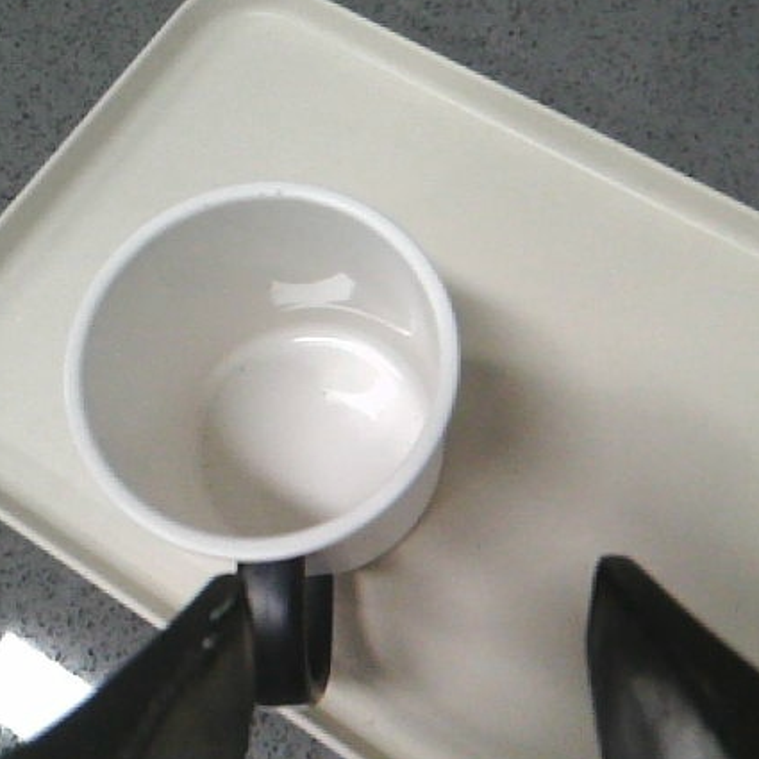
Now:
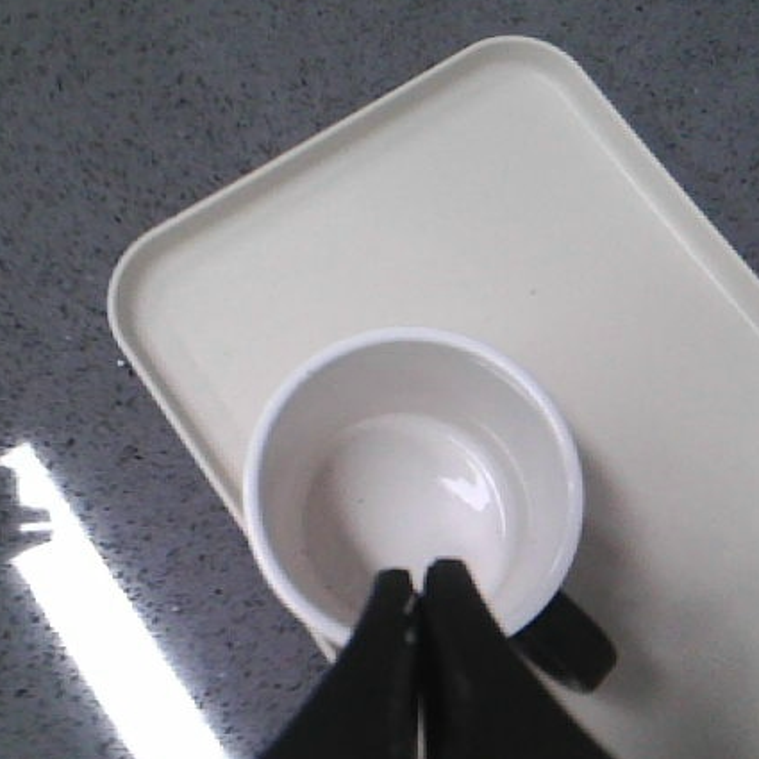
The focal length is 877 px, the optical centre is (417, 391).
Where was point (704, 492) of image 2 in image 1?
[596, 352]
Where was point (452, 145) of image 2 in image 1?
[202, 116]
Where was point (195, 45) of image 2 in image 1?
out of view
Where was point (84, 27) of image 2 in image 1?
out of view
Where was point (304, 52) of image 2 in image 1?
[13, 87]
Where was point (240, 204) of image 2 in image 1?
out of view
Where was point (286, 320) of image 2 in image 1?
hidden
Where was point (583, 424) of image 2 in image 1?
hidden
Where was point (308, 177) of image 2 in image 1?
[61, 207]
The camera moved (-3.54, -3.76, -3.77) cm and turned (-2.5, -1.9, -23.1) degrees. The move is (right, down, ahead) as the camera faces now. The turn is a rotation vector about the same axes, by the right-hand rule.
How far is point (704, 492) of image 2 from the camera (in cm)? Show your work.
Match in image 1: (596, 352)
Lens distortion: small
Without the rotation = (596, 352) rotated by (2.5, 1.9, 23.1) degrees = (635, 394)
Disparity in y = 394 - 492 = -98 px
Pixels from centre = 394 - 391 = 3 px
Depth = (focal length · move down - pixels from centre · move ahead) / disparity = (877 · (-3.76) - 3 · (-3.77)) / (-98) = (-3297.52 - (-11.31)) / (-98) = -3286.21 / (-98) = 33.5 cm
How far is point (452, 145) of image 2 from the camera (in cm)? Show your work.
Match in image 1: (202, 116)
Lens distortion: small
Without the rotation = (202, 116) rotated by (2.5, 1.9, 23.1) degrees = (362, 18)
Disparity in y = 18 - 145 = -127 px
Pixels from centre = 18 - 391 = -373 px
Depth = (focal length · move down - pixels from centre · move ahead) / disparity = (877 · (-3.76) - (-373) · (-3.77)) / (-127) = (-3297.52 - 1406.21) / (-127) = -4703.73 / (-127) = 37.0 cm
